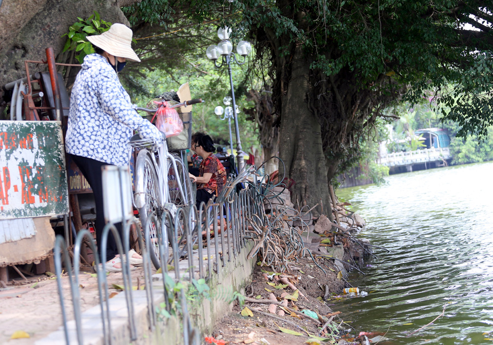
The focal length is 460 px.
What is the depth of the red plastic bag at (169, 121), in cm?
390.6
